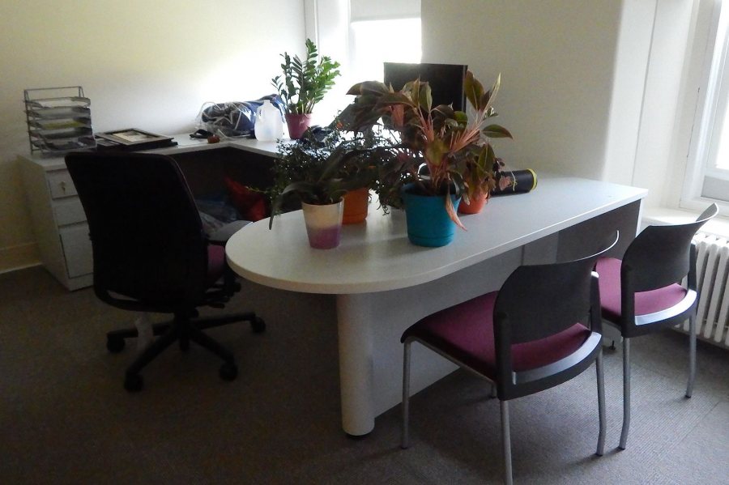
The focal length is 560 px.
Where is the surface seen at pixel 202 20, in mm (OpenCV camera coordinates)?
(-1192, -1637, 4125)

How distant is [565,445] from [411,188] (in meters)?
1.12

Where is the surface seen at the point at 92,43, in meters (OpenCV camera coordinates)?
(-1.80, -1.32, 3.70)

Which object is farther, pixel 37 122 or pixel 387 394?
pixel 37 122

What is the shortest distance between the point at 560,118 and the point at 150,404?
2227 millimetres

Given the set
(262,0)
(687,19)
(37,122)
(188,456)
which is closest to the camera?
(188,456)

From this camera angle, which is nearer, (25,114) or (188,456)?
(188,456)

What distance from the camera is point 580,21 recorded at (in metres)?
2.46

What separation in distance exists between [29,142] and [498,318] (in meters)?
3.39

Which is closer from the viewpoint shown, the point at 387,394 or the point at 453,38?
the point at 387,394

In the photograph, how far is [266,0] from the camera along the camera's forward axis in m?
4.38

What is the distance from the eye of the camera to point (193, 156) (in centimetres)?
416

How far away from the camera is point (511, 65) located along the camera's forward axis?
2.77m

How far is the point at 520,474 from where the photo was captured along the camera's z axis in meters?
1.88

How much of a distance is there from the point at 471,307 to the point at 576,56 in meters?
1.35

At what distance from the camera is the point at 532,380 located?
1570 millimetres

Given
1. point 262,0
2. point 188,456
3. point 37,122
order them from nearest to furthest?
point 188,456
point 37,122
point 262,0

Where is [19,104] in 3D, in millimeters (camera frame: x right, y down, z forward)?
(-2183, -870, 3533)

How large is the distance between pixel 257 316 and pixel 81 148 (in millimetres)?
1610

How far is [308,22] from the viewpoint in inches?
180

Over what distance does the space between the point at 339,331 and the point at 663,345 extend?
168cm

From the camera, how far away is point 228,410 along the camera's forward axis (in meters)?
2.25

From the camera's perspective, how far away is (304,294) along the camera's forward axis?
3270mm
